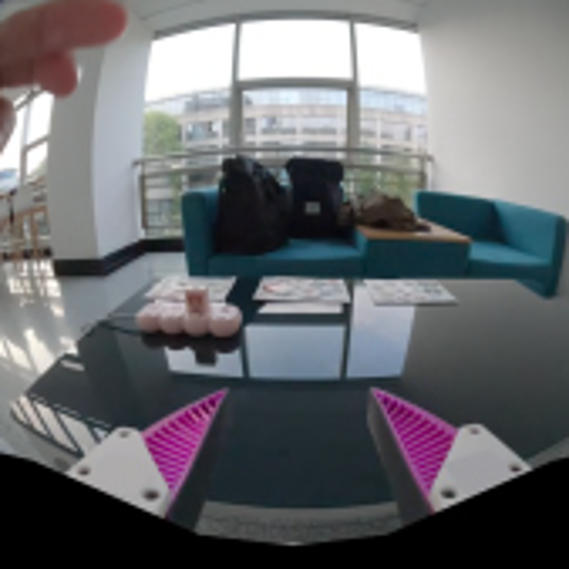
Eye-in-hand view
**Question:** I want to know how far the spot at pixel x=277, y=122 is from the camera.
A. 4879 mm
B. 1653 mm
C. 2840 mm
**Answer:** C. 2840 mm

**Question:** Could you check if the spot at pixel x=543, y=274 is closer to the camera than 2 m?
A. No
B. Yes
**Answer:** B. Yes

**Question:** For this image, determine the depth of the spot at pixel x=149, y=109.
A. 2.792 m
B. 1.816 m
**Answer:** A. 2.792 m

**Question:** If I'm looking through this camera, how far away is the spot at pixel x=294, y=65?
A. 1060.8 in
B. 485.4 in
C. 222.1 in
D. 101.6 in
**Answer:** D. 101.6 in

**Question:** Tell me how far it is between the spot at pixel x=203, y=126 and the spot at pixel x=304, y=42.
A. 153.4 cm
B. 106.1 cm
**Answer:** A. 153.4 cm

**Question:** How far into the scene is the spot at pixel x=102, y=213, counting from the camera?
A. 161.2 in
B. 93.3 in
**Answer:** B. 93.3 in

